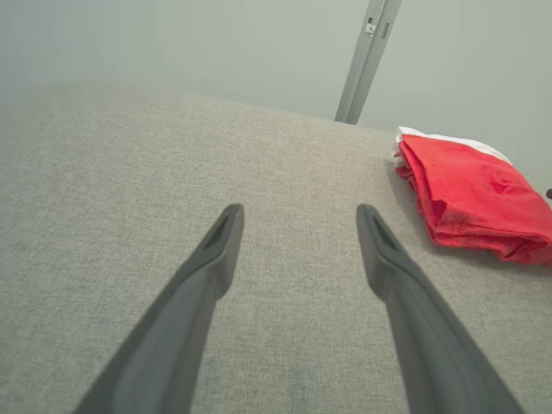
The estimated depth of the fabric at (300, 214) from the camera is 246 millimetres.
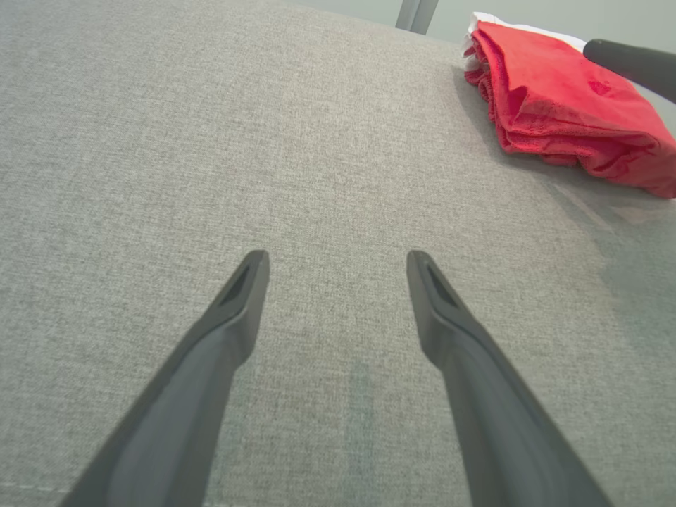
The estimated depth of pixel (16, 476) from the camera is 104 millimetres.
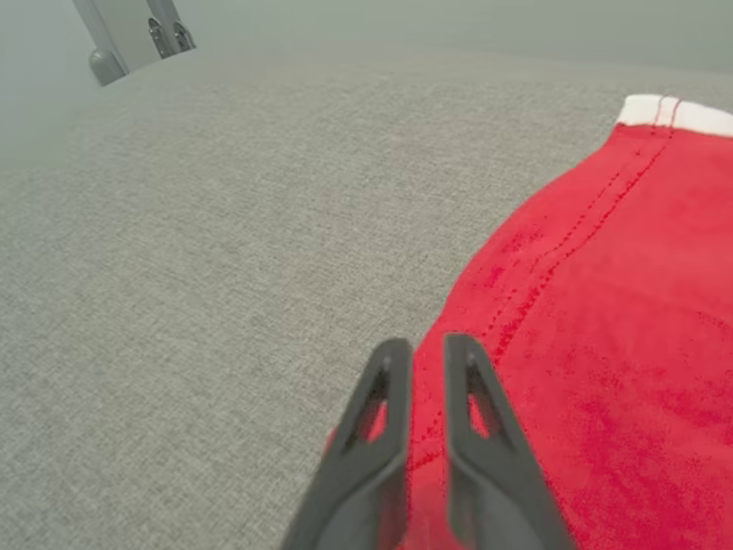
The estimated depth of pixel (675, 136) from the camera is 176 millimetres.
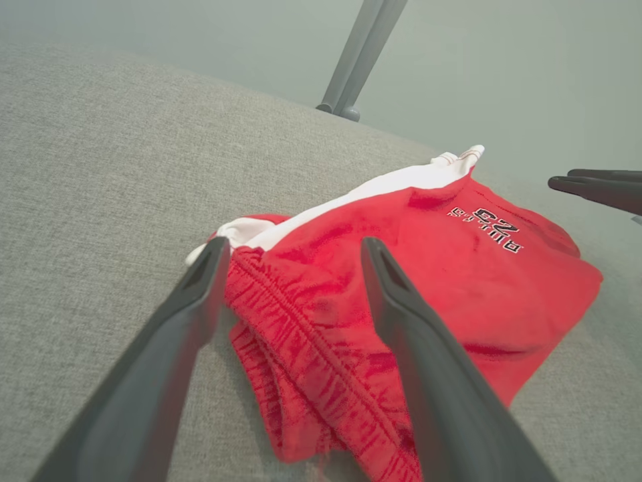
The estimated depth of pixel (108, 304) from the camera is 137 millimetres.
